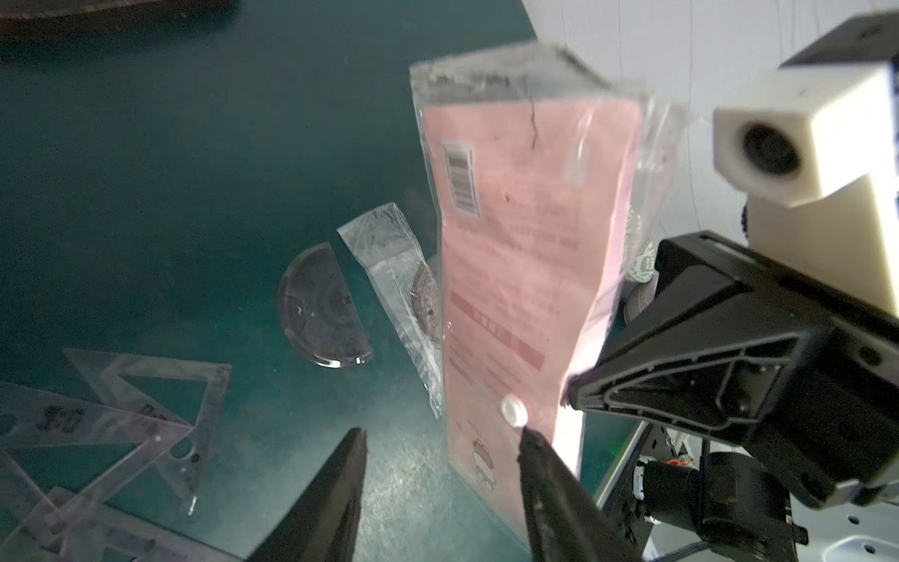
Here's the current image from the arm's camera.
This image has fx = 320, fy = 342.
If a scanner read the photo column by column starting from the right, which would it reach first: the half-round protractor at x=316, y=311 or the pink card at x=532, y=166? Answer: The pink card.
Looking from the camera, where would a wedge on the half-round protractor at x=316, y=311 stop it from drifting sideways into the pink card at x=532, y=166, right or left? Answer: Right.
